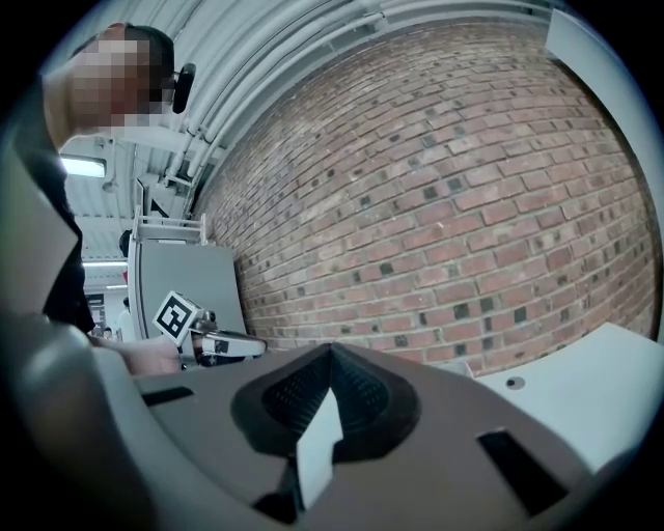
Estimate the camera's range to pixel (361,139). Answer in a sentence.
From the viewpoint of this photo, pixel (361,139) is 499 millimeters away.

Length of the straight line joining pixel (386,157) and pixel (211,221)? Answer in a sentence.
The actual distance between pixel (386,157) and pixel (211,221) is close to 1576 millimeters.

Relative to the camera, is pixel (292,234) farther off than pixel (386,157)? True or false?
True.

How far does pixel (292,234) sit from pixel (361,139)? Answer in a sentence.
The Euclidean distance from pixel (361,139) to pixel (292,234) measures 486 millimeters.

